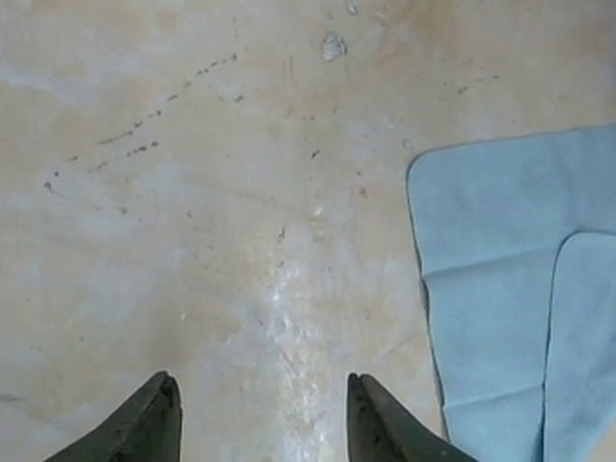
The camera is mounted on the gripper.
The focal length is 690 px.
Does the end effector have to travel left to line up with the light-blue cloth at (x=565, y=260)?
No.
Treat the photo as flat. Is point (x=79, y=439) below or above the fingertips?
Point (x=79, y=439) appears below the fingertips in the photo.
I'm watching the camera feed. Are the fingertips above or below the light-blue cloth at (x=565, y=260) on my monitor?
The fingertips appear below the light-blue cloth at (x=565, y=260) in the camera image.
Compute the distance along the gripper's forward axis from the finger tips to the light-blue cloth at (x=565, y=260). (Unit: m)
0.089 m ahead.
